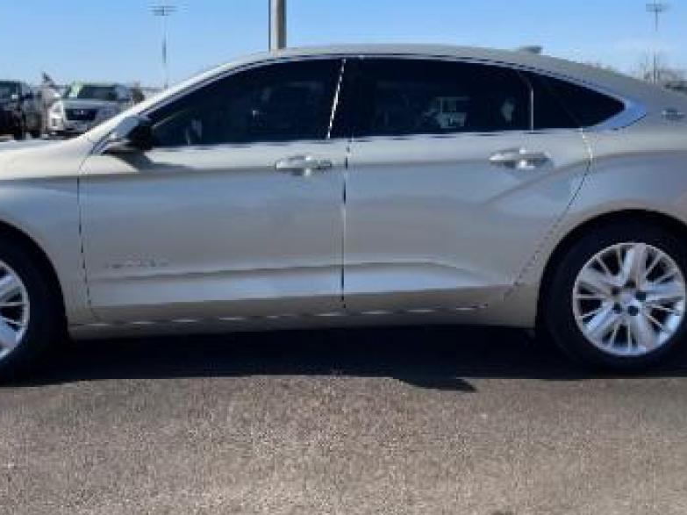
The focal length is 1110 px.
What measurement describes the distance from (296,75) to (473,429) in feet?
6.53

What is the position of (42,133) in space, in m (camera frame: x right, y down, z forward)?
(-9.87, -4.06, 36.11)

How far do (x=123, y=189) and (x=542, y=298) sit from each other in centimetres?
214

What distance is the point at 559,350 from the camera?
5819mm

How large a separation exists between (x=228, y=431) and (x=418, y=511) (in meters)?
1.12

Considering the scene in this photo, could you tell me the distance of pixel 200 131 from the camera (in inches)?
215

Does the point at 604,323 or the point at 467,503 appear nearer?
the point at 467,503

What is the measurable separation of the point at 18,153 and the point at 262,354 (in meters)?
1.64

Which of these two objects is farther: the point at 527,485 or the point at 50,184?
the point at 50,184

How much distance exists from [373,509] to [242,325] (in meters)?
1.76

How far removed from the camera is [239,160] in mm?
5372

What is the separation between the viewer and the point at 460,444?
4569 mm

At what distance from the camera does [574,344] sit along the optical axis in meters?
5.52

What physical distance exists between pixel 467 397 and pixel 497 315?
0.56m

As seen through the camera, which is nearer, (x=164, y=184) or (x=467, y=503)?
(x=467, y=503)

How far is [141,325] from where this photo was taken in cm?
545

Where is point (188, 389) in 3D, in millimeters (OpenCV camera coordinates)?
(-741, 630, 5296)

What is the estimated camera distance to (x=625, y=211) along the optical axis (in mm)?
5490

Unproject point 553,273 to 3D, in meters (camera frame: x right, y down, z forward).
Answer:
(1.05, 0.08, 5.55)

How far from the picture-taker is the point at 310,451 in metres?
4.50

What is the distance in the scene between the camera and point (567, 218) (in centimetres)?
544
